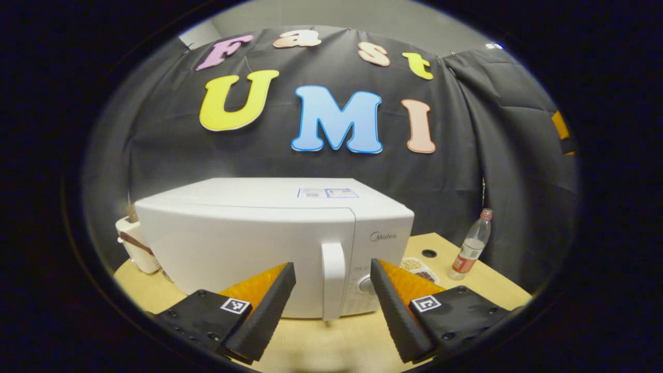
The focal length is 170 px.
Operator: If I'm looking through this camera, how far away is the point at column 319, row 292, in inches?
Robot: approximately 7.3 inches
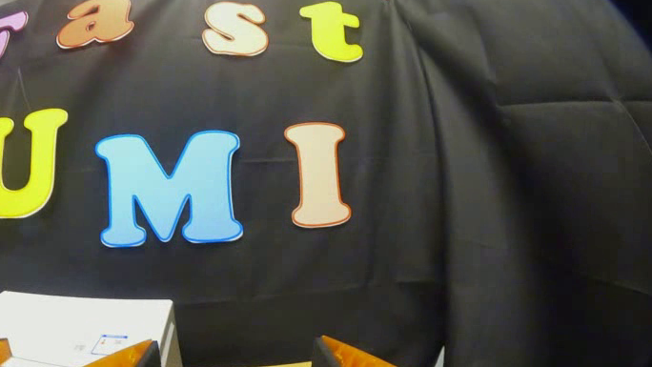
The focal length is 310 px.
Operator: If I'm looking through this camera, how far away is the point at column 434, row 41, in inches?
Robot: approximately 31.7 inches
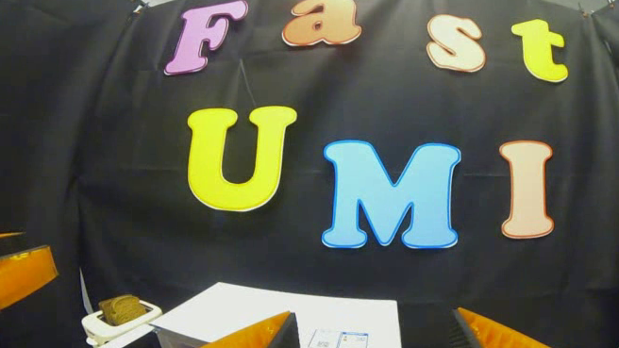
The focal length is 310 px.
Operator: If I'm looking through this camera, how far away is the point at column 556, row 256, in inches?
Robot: approximately 23.3 inches
